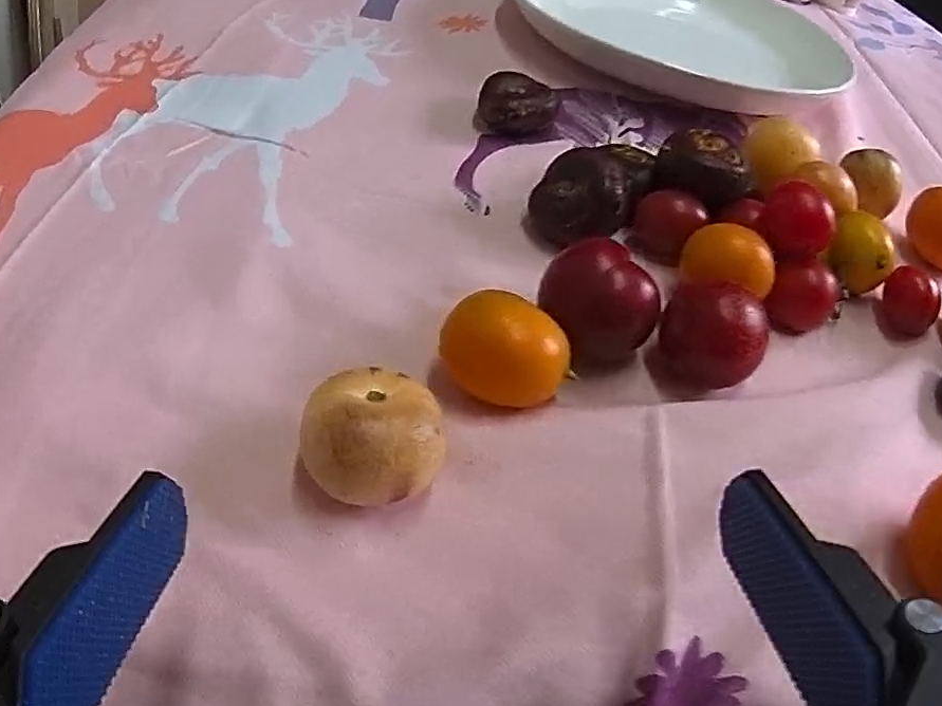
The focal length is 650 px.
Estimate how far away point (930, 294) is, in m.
0.228
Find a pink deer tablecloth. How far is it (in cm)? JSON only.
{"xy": [272, 364], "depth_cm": 20.8}
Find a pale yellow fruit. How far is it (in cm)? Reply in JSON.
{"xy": [372, 438], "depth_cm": 16.2}
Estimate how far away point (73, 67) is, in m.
0.347
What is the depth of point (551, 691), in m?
0.134
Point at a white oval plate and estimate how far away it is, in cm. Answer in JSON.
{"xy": [684, 31], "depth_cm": 44.5}
